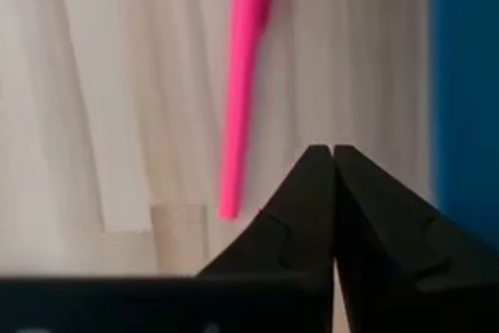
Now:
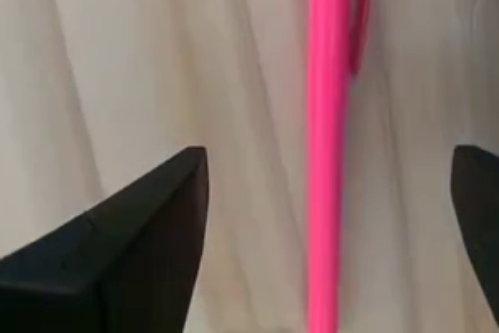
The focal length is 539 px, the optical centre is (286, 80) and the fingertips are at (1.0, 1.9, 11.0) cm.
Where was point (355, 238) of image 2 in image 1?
[257, 139]
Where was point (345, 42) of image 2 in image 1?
[259, 1]
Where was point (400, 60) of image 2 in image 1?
[301, 16]
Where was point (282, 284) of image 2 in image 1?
[203, 170]
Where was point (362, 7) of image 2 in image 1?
out of view
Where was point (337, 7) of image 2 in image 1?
out of view
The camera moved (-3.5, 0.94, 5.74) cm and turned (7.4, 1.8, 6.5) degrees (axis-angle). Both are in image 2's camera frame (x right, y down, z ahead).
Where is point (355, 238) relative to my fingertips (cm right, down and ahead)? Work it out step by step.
In image 1: (257, 139)
Lens distortion: small
Without the rotation = (257, 139) rotated by (-7.4, -1.8, -6.5) degrees = (250, 215)
Shift in x = 250 - 355 = -105 px
Pixels from centre = 250 - 286 = -36 px
Depth = (focal length × move right - pixels from centre × move ahead) / shift = (539 × (-3.5) - (-36) × 5.74) / (-105) = (-1886.5 - (-206.64)) / (-105) = -1679.86 / (-105) = 16.0 cm
Right of the camera = (x - centre x) × depth / focal length = (355 - 286) × 16.0 / 539 = 2.0 cm
Down from the camera = (y - centre y) × depth / focal length = (238 - 80) × 16.0 / 539 = 4.7 cm
Offset = (right, down, depth) - fingertips = (2.0, 4.7, 16.0) - (1.0, 1.9, 11.0) = (1.0, 2.8, 5.0) cm
Between the fingers? no
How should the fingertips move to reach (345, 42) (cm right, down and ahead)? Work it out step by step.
In image 1: (259, 1)
Lens distortion: small
Without the rotation = (259, 1) rotated by (-7.4, -1.8, -6.5) degrees = (238, 75)
Shift in x = 238 - 345 = -107 px
Pixels from centre = 238 - 286 = -48 px
Depth = (focal length × move right - pixels from centre × move ahead) / shift = (539 × (-3.5) - (-48) × 5.74) / (-107) = (-1886.5 - (-275.52)) / (-107) = -1610.98 / (-107) = 15.1 cm
Right of the camera = (x - centre x) × depth / focal length = (345 - 286) × 15.1 / 539 = 1.7 cm
Down from the camera = (y - centre y) × depth / focal length = (42 - 80) × 15.1 / 539 = -1.1 cm
Offset = (right, down, depth) - fingertips = (1.7, -1.1, 15.1) - (1.0, 1.9, 11.0) = (0.7, -3.0, 4.1) cm
Between the fingers? no
